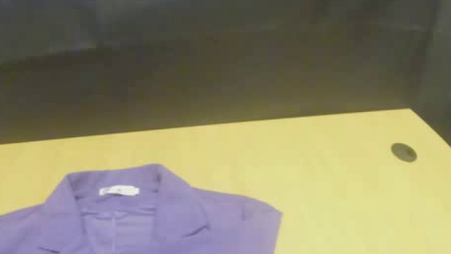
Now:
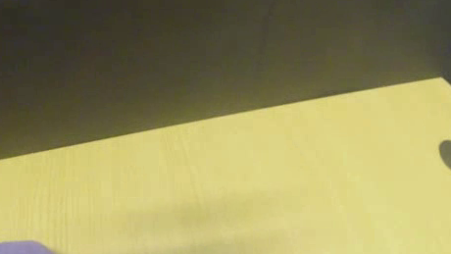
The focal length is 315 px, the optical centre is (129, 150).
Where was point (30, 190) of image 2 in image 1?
[134, 148]
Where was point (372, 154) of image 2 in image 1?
[336, 143]
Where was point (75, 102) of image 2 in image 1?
[168, 101]
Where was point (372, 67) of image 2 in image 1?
[344, 96]
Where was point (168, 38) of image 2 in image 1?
[224, 71]
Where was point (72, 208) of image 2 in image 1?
[162, 157]
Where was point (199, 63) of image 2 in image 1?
[238, 86]
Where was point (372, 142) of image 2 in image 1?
[338, 138]
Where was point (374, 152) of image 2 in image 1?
[338, 143]
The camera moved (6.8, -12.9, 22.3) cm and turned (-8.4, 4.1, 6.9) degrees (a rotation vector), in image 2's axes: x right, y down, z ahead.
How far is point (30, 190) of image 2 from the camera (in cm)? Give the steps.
Match in image 1: (134, 148)
Lens distortion: too large to triangulate
Depth ≈ 31.3 cm
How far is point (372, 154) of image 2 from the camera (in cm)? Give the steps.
Match in image 1: (336, 143)
Lens distortion: too large to triangulate
Depth ≈ 25.8 cm
